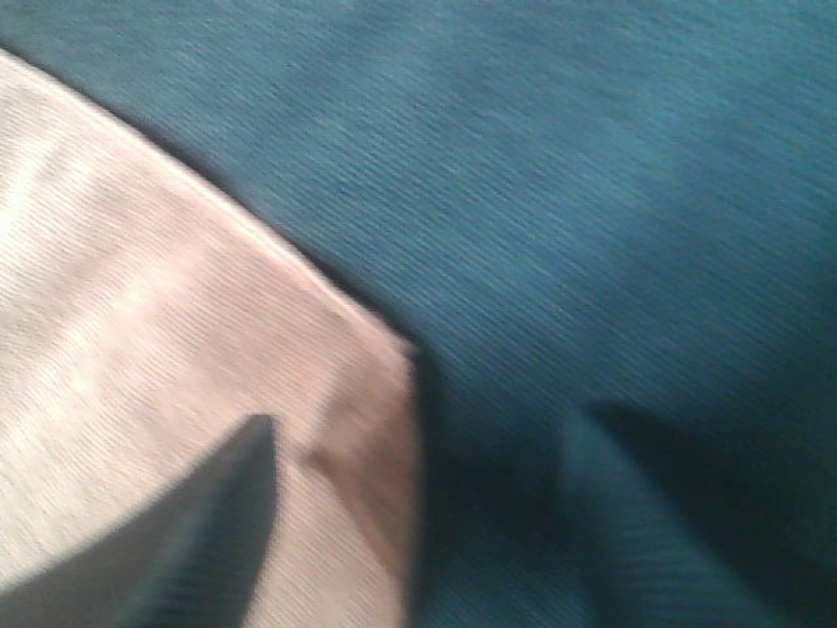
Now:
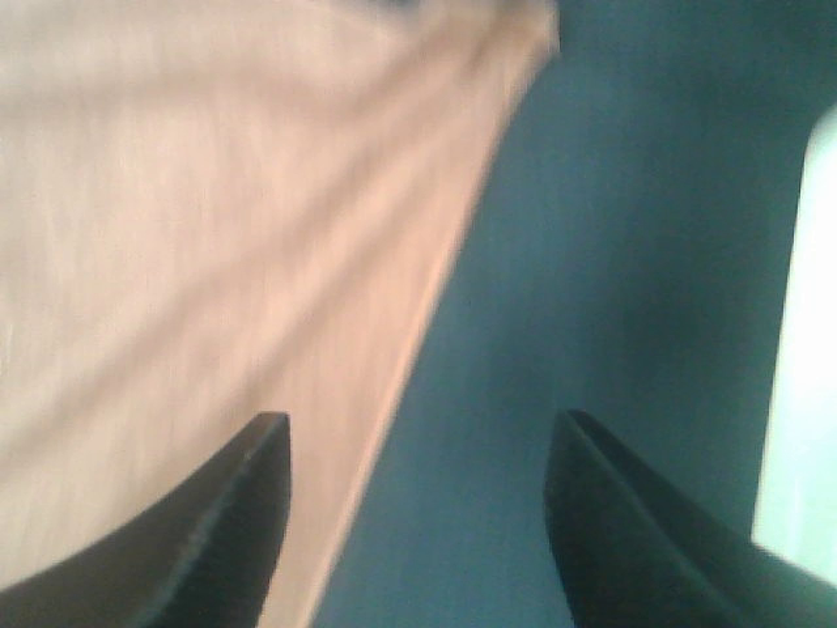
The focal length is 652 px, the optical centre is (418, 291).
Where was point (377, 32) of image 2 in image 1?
out of view
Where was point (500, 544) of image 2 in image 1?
out of view
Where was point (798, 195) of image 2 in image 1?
out of view
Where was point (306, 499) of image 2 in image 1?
out of view
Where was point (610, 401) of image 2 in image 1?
out of view
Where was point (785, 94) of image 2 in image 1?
out of view
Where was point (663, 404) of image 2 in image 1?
out of view
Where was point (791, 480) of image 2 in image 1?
out of view
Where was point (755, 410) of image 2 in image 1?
out of view
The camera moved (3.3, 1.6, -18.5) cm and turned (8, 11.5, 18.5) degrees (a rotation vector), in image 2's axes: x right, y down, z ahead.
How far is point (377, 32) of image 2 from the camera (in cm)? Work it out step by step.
Same point in image 1: out of view, so can't triangulate
Estimated depth ≈ 31.3 cm
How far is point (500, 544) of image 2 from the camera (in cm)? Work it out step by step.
Same point in image 1: out of view, so can't triangulate
Estimated depth ≈ 30.1 cm
